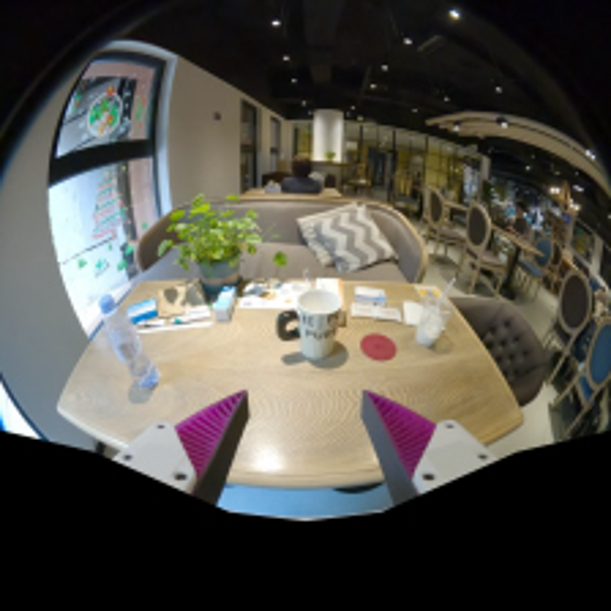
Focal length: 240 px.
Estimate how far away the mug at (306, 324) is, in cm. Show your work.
Physical size ≈ 13.3 cm
Opposite edges: (301, 351), (313, 289)
Apparent size = sqrt((313 - 301)^2 + (351 - 289)^2) = 63 px
Depth = focal length * physical size / apparent size = 240 * 13.3 / 63 = 50.7 cm
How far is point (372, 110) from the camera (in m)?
4.163
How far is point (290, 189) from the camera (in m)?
2.045
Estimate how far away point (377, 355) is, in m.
0.523
